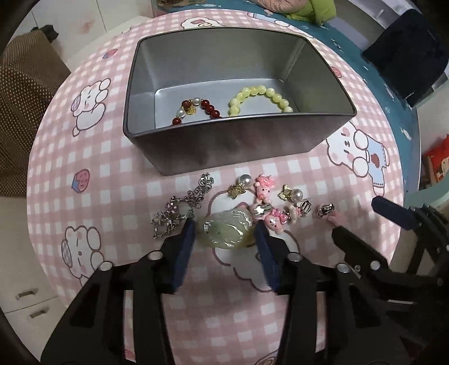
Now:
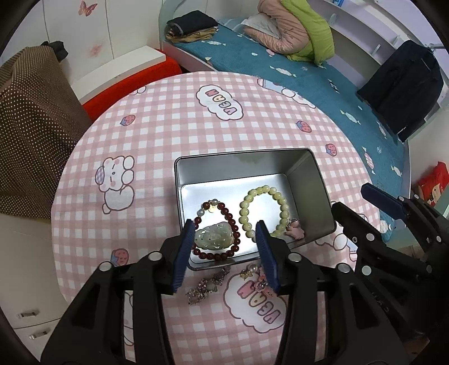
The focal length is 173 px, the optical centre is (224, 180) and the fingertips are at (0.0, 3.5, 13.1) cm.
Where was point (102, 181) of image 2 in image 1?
[76, 107]
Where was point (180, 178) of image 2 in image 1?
[152, 74]
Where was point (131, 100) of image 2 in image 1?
[115, 39]
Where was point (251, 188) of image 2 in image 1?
[242, 87]
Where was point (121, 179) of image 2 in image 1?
[94, 100]
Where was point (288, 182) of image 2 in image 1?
[287, 88]
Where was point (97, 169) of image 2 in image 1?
[74, 99]
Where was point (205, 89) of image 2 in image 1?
[191, 20]
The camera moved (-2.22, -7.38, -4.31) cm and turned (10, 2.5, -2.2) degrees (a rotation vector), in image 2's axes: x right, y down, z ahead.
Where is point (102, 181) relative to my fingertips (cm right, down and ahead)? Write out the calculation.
Match in image 1: (76, 107)
Lens distortion: too large to triangulate
Depth by eye ≈ 18.9 cm
Right of the camera ≈ -16.5 cm
Down from the camera ≈ 0.1 cm
Offset = (right, down, depth) − fingertips = (-16.5, 0.1, 18.9) − (0.0, 3.5, 13.1) = (-16.5, -3.4, 5.8) cm
Between the fingers? no
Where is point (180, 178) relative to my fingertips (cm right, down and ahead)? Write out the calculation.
Match in image 1: (152, 74)
Lens distortion: too large to triangulate
Depth by eye ≈ 18.1 cm
Right of the camera = (x − centre x) × depth / focal length = (180 − 224) × 18.1 / 173 = -4.6 cm
Down from the camera = (y − centre y) × depth / focal length = (178 − 180) × 18.1 / 173 = -0.2 cm
Offset = (right, down, depth) − fingertips = (-4.6, -0.2, 18.1) − (0.0, 3.5, 13.1) = (-4.6, -3.7, 5.0) cm
Between the fingers? no
